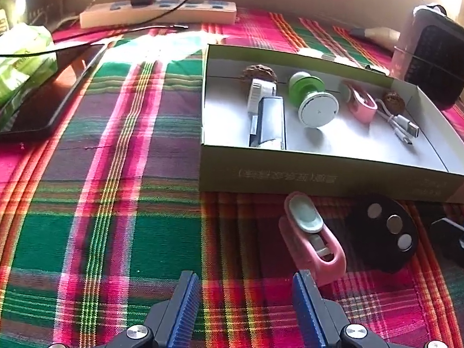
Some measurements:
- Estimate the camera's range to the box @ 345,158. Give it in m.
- About 0.147 metres.
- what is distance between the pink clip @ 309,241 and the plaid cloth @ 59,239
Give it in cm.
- About 13.5 centimetres.
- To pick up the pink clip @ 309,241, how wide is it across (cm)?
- About 2.3 centimetres.
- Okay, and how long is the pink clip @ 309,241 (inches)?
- About 1.9 inches.
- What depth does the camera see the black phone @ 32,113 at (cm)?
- About 18.3 centimetres.
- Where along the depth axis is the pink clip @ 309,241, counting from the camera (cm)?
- About 13.4 centimetres.
